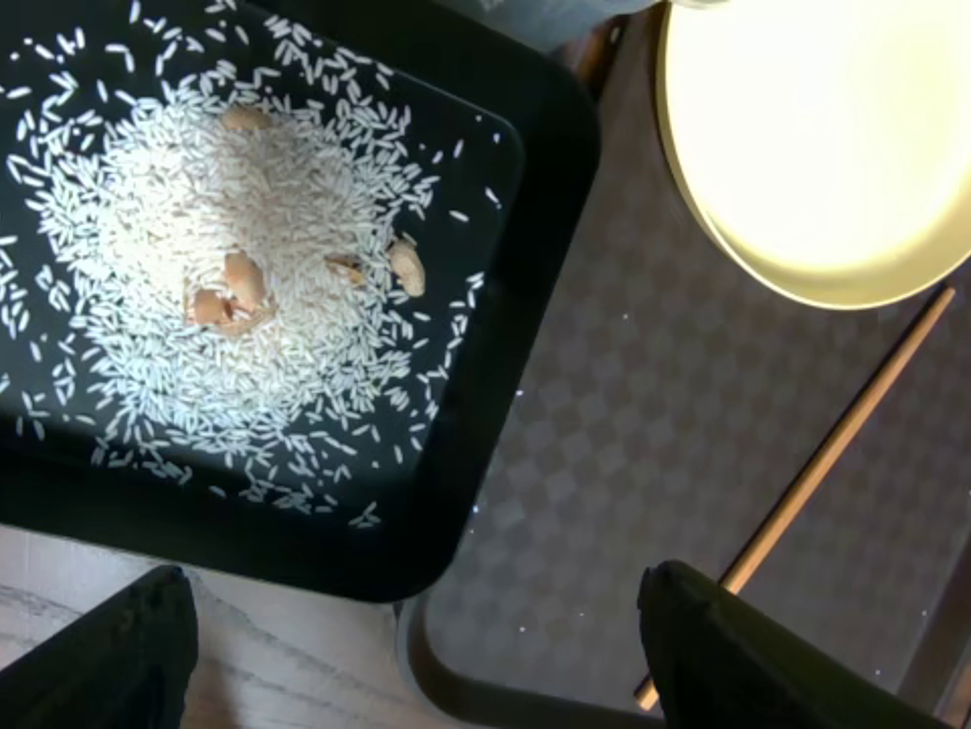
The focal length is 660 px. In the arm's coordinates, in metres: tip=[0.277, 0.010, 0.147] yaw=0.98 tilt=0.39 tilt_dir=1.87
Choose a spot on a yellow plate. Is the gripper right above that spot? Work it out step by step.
Yellow plate: pixel (856, 110)
Going straight down, the gripper lands at: (305, 393)
Gap right in the picture ≈ 0.232 m
Gap up in the picture ≈ 0.114 m
Picture right, in the arm's axes = (cos(yaw), sin(yaw)) = (cos(0.98), sin(0.98)) = (0.557, 0.830)
Picture up, in the arm's axes = (-sin(yaw), cos(yaw)) = (-0.830, 0.557)
Move = gap right * picture right + gap up * picture up = 0.232 * (0.557, 0.830) + 0.114 * (-0.830, 0.557) = (0.035, 0.256) m
Target = tip + move = (0.277, 0.010) + (0.035, 0.256) = (0.312, 0.266) m
Length of the move = sqrt(0.035^2 + 0.256^2) = 0.258 m
Lined up (within 0.02 m)? 0.258 >= 0.02, so no
